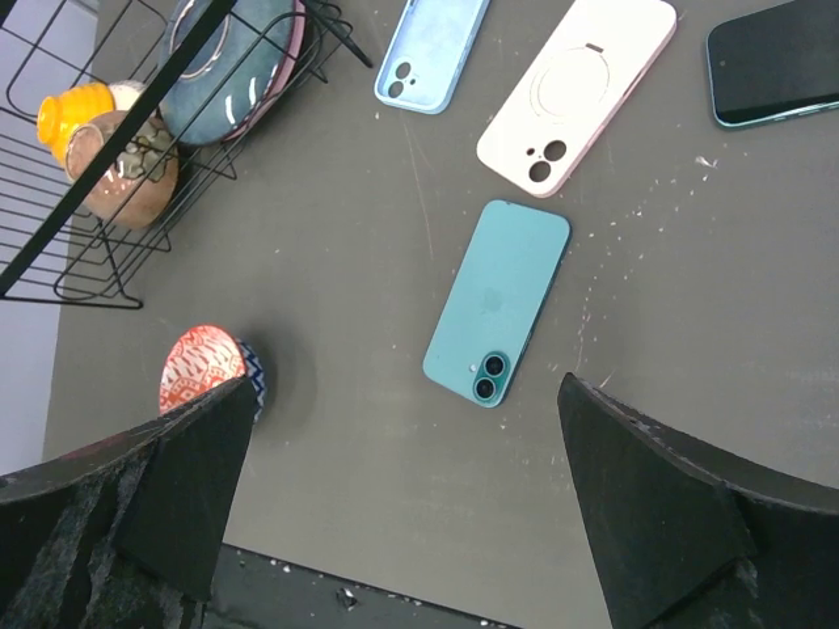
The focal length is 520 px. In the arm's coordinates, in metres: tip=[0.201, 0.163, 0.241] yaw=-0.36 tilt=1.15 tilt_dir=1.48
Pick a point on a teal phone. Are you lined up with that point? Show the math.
Teal phone: at (517, 248)
Spot straight below the gripper: (586, 409)
Error right in the image ~ -0.040 m
Error up in the image ~ 0.117 m
Image right, in the arm's axes = (cos(yaw), sin(yaw)) = (cos(-0.36), sin(-0.36)) = (0.936, -0.352)
Image up, in the arm's axes = (-sin(yaw), cos(yaw)) = (0.352, 0.936)
Move = error right * image right + error up * image up = -0.040 * (0.936, -0.352) + 0.117 * (0.352, 0.936) = (0.004, 0.124) m
Target = tip + move = (0.201, 0.163) + (0.004, 0.124) = (0.205, 0.287) m
Length of the move = sqrt(0.004**2 + 0.124**2) = 0.124 m
Lined up (within 0.02 m)? 0.124 >= 0.02, so no
